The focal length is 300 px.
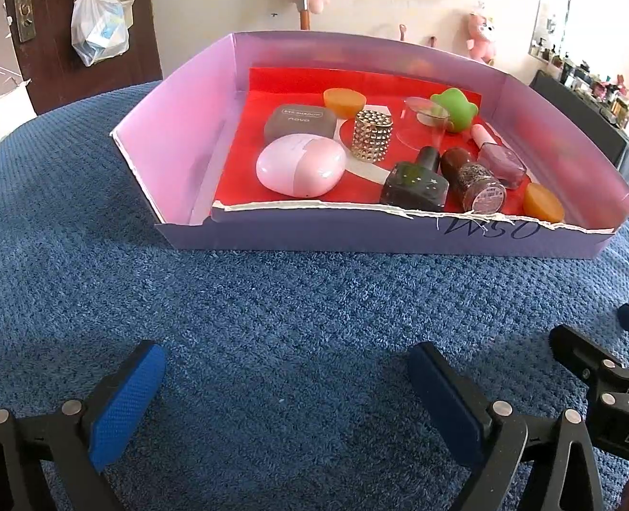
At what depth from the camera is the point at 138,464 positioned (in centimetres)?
7.4

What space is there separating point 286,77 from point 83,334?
0.268 metres

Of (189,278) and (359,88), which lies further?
(359,88)

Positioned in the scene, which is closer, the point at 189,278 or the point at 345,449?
the point at 345,449

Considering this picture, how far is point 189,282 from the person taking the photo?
126 millimetres

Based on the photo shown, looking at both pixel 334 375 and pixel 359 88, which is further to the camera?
pixel 359 88

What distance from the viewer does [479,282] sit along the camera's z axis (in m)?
0.139

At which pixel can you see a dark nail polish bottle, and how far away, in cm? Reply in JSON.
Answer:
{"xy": [415, 183], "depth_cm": 14.7}

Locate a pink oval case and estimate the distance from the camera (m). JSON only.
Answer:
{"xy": [300, 170], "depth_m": 0.143}

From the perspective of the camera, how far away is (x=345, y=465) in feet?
0.277

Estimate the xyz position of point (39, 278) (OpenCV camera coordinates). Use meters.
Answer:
(-0.158, 0.012, 0.115)

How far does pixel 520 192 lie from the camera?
0.195 metres

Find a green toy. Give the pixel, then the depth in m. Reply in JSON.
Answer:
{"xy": [455, 109], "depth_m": 0.222}

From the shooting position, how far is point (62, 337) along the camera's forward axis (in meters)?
0.098

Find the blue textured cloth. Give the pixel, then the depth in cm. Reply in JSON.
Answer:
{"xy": [287, 309], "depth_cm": 12.2}

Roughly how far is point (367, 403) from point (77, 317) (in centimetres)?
13.6

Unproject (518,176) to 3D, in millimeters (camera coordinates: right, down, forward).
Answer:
(160, -61, 185)

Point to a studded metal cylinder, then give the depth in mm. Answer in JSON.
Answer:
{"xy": [372, 135], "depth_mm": 181}

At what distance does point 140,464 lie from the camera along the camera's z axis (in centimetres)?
7.4

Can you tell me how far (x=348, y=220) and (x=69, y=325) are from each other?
5.40 inches

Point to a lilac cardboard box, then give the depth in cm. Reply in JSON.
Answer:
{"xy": [187, 146], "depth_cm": 14.9}

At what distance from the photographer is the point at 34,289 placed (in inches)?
4.34

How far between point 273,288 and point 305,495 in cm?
8.6
